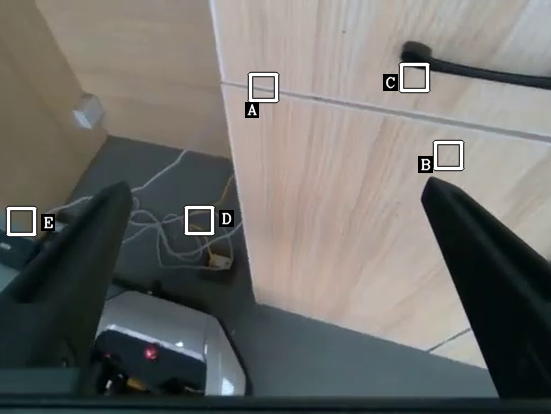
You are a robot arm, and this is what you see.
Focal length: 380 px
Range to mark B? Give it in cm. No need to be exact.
39 cm
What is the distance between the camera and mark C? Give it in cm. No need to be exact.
32 cm
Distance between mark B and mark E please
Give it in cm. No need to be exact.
122 cm
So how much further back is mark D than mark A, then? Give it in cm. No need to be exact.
91 cm
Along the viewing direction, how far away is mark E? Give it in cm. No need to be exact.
113 cm
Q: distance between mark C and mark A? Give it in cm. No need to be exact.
13 cm
